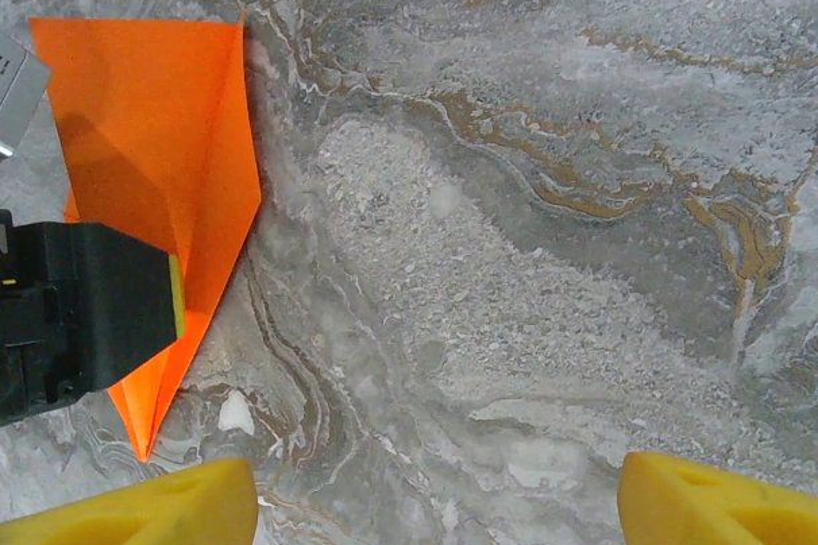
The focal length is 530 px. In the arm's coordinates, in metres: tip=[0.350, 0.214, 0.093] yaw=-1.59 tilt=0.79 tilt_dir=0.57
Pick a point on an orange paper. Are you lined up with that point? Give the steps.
Orange paper: pixel (147, 93)
Where the gripper would land if lowered straight down: (561, 440)
Error right in the picture ≈ -0.166 m
Error up in the picture ≈ 0.148 m
Picture right, in the arm's axes = (cos(yaw), sin(yaw)) = (cos(-1.59), sin(-1.59)) = (-0.019, -1.000)
Picture up, in the arm's axes = (-sin(yaw), cos(yaw)) = (1.000, -0.019)
Move = error right · picture right + error up · picture up = -0.166 · (-0.019, -1.000) + 0.148 · (1.000, -0.019) = (0.151, 0.163) m
New position = tip + move = (0.350, 0.214) + (0.151, 0.163) = (0.501, 0.377) m
Distance to move = √(0.151² + 0.163²) = 0.222 m
Lined up (within 0.02 m)? 0.222 ≥ 0.02, so no
